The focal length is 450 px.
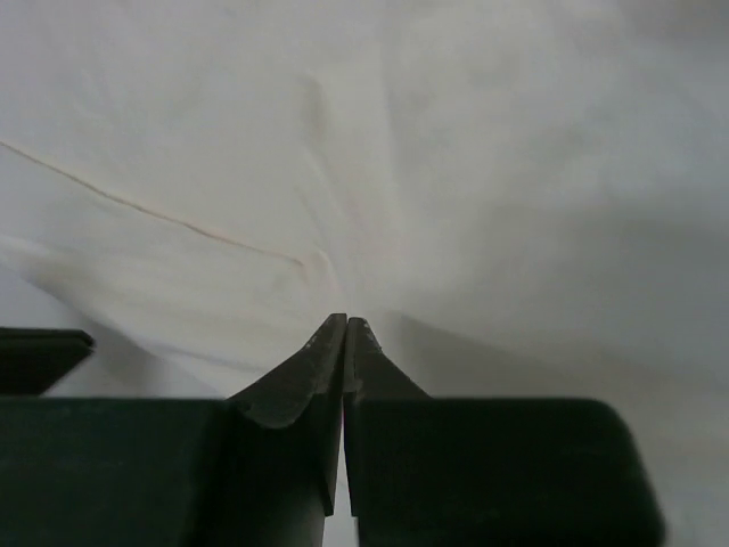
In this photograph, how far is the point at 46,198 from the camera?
0.335m

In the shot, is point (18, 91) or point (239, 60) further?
point (18, 91)

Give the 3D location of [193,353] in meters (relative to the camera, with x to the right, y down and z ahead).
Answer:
(-0.109, 0.046, 0.281)

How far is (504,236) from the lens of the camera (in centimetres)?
16.2

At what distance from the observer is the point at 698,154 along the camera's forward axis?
127 millimetres

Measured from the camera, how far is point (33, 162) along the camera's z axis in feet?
1.090

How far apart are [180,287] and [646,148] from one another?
0.246m

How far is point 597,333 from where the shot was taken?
0.153m

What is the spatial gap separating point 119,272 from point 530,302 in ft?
0.891

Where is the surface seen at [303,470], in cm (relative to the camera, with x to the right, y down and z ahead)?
(-0.9, 2.9, 6.8)

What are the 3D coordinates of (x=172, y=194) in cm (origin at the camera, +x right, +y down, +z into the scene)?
(-11.1, -4.9, 25.5)

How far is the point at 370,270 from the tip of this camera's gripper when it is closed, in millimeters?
52

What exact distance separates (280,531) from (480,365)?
0.421ft

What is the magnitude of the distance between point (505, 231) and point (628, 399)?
72mm

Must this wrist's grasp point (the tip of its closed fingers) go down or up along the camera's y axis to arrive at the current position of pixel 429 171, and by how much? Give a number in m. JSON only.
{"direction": "up", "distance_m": 0.058}

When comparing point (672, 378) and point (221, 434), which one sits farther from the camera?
point (672, 378)

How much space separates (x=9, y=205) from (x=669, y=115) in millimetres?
458

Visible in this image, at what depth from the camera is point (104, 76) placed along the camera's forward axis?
26.4 cm

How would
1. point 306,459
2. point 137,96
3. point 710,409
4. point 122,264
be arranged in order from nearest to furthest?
point 306,459 < point 710,409 < point 137,96 < point 122,264

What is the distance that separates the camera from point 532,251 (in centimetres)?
15.8

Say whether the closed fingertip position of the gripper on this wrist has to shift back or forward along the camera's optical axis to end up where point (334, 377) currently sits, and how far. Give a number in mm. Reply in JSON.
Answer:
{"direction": "back", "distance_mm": 45}

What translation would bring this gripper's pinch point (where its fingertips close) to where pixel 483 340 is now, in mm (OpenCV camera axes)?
(53, 7, 27)

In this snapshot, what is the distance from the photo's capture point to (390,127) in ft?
0.576

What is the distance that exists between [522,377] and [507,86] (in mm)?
106

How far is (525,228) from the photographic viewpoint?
15.8cm

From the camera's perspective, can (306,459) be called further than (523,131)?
No

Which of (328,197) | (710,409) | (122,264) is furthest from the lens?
(122,264)
